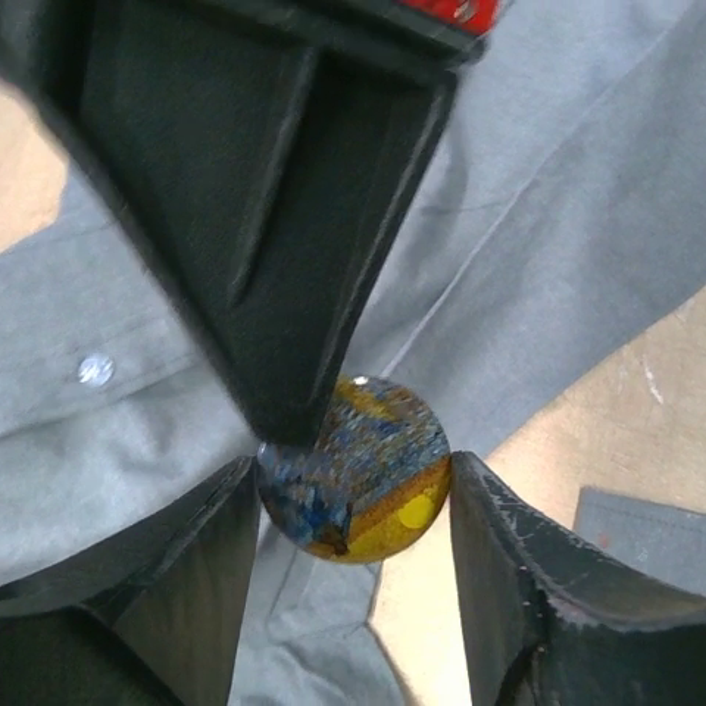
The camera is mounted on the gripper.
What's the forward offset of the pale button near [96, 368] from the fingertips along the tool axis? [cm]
8.2 centimeters
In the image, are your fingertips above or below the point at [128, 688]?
Above
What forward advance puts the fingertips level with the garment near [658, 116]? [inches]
7.3 inches
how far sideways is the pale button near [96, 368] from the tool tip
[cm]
Left by 10.6 centimeters
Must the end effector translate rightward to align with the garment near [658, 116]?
Yes
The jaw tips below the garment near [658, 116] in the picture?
Yes
